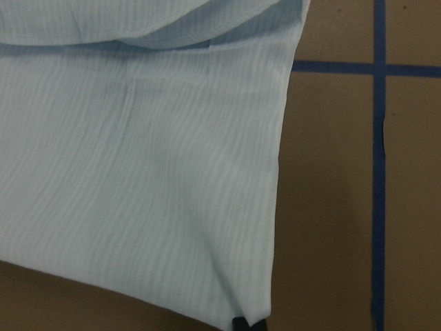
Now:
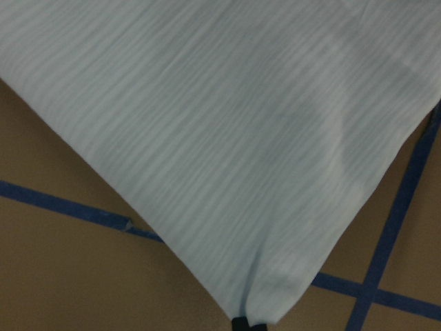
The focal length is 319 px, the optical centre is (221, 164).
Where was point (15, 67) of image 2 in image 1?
out of view
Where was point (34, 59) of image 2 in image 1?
out of view
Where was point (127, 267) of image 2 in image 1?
out of view
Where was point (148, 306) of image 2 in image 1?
out of view
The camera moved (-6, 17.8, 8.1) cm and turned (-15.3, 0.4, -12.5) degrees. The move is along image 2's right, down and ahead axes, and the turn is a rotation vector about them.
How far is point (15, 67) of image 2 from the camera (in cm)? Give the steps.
Same point in image 1: out of view, so can't triangulate
Depth by eye ≈ 18.1 cm
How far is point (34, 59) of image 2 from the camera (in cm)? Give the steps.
Same point in image 1: out of view, so can't triangulate
Depth by eye ≈ 18.2 cm
